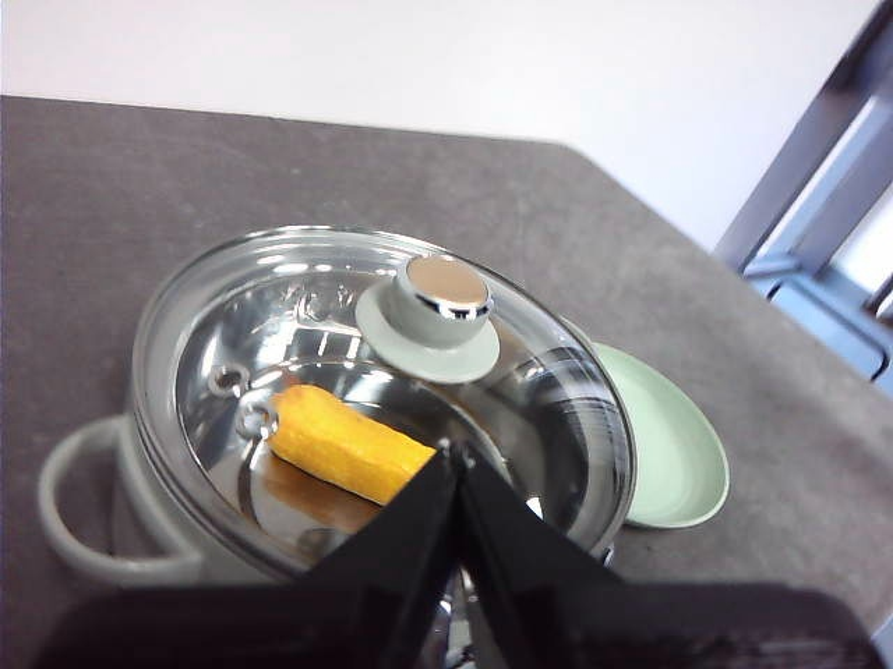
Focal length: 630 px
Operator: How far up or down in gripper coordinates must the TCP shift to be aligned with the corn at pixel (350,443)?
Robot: 87 mm down
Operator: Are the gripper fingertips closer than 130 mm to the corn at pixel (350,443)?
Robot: no
